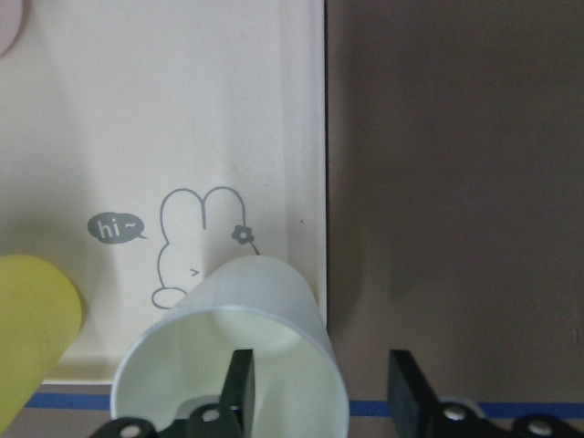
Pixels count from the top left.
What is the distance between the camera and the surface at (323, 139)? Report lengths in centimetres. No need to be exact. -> Roughly 20 cm.
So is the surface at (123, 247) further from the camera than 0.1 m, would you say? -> yes
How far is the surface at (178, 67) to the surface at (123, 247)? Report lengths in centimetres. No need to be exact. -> I get 9 cm.
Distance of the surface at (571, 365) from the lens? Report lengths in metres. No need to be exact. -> Depth: 0.22 m.
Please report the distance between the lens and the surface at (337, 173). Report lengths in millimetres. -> 202 mm from the camera.
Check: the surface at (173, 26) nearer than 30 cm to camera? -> yes
